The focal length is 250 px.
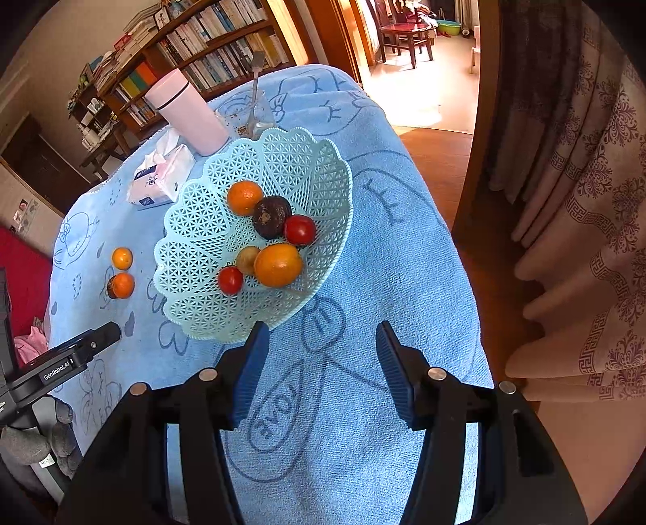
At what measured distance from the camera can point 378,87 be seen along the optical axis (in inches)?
62.12

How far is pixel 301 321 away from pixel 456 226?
808 mm

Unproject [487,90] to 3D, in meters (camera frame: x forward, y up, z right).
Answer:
(0.330, 0.362, 0.347)

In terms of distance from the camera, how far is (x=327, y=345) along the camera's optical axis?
18.7 centimetres

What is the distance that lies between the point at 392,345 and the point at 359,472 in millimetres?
126

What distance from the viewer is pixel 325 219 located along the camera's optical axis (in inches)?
8.69

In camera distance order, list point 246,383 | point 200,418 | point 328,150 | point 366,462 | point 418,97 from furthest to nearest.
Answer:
1. point 418,97
2. point 328,150
3. point 366,462
4. point 246,383
5. point 200,418

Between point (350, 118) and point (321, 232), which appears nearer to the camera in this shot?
point (321, 232)

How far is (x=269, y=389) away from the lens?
0.192 m

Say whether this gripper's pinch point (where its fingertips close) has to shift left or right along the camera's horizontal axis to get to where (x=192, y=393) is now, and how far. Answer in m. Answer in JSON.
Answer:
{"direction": "left", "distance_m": 0.042}

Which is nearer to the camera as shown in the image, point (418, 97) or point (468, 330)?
point (468, 330)

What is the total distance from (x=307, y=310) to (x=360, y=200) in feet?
0.342

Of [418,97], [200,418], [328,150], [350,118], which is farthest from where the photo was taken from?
[418,97]

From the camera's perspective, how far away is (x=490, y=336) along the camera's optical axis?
0.679m

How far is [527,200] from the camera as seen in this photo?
0.725 metres

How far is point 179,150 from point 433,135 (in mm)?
1320

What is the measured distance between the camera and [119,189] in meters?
0.436

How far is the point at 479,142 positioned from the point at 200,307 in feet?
2.140

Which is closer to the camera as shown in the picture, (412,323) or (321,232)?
(412,323)

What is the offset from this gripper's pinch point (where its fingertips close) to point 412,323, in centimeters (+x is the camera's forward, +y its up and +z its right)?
(2.7, -0.3, 6.1)

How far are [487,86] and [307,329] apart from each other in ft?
1.847

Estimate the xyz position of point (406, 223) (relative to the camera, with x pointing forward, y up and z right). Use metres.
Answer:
(0.184, 0.033, 0.068)

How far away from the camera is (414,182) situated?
198 mm

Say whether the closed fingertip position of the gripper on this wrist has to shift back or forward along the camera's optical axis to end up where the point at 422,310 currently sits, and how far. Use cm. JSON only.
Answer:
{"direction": "forward", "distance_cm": 2.7}

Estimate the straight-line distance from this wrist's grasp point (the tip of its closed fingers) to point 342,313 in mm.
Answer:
62

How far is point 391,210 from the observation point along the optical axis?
193 mm

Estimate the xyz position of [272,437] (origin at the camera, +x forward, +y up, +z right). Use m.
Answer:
(0.173, -0.148, -0.041)
